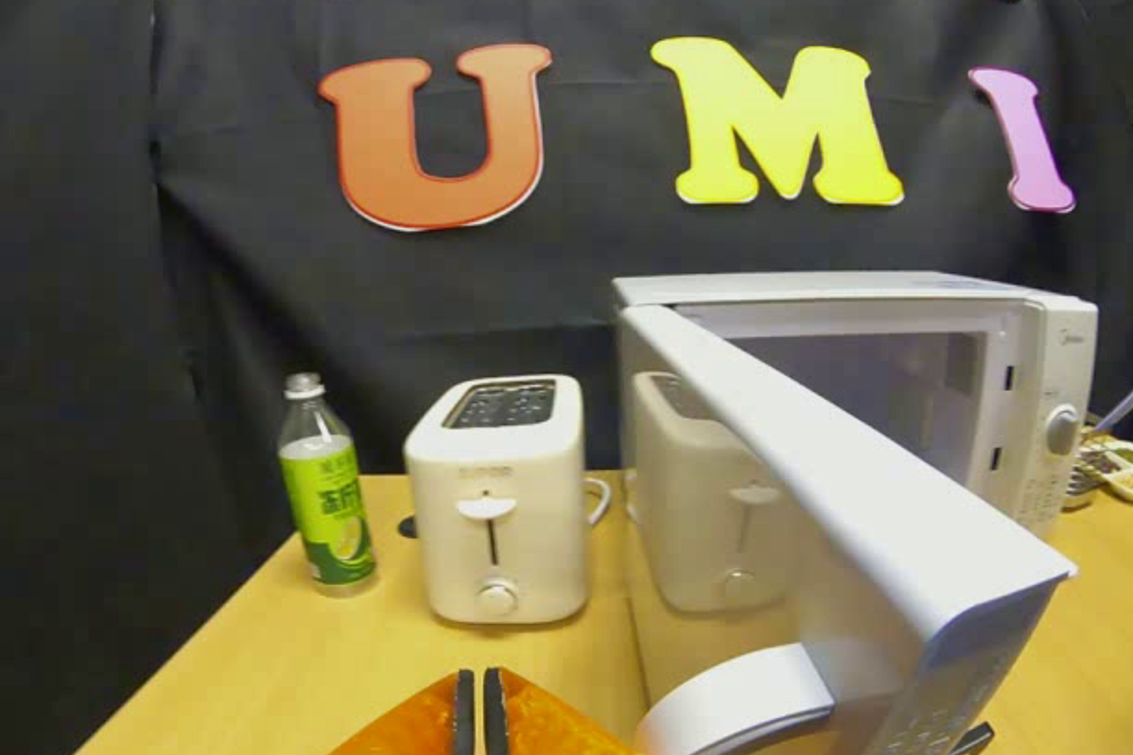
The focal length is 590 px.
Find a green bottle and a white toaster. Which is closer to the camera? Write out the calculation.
Green bottle: at (319, 445), depth: about 43.3 cm
White toaster: at (498, 435), depth: about 39.3 cm
Comparison: 39.3 < 43.3
Answer: white toaster
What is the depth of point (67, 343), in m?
0.563
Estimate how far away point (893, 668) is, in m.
0.078
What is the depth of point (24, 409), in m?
0.518
